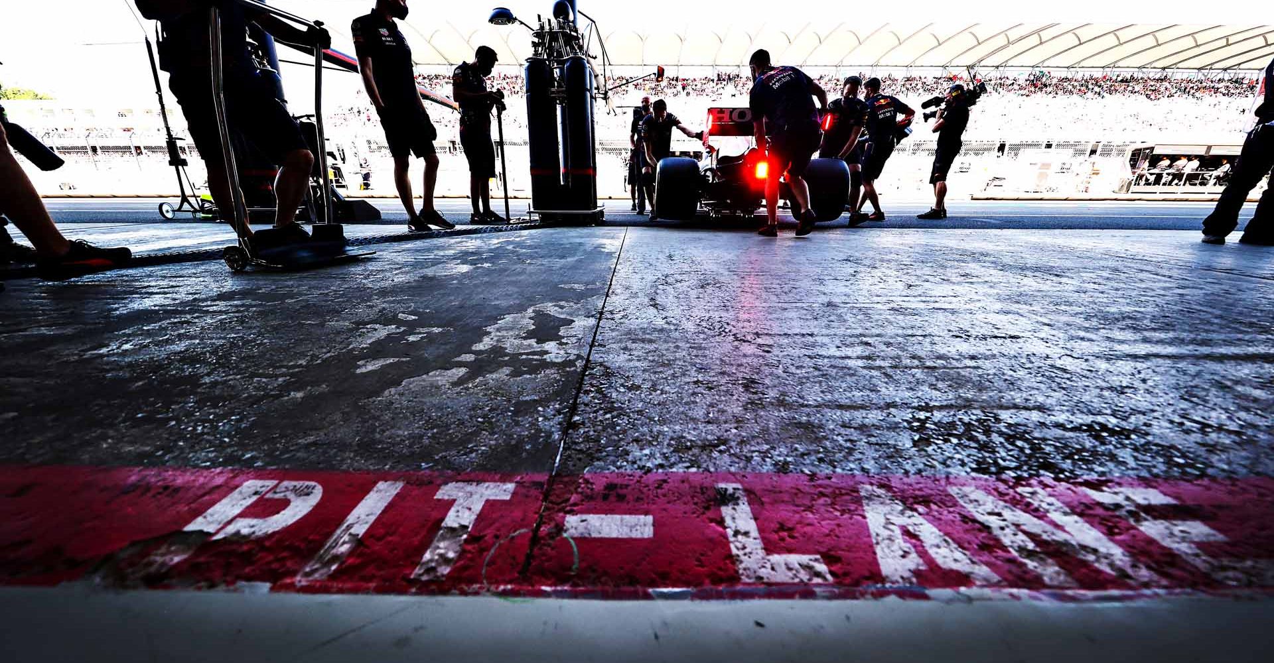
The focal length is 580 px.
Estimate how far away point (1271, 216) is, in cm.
453.0
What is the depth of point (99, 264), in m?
2.98
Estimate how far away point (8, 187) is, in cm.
279.8
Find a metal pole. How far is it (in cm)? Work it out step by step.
Pixel: (321, 132)
Endpoints: (316, 20), (326, 221)
Span in the image = √((326 − 316)² + (221 − 20)²) = 201 px
Real span ≈ 125.2 cm
Distance = focal length × real span / span in the image = 580 × 125.2 / 201 = 361.3 cm
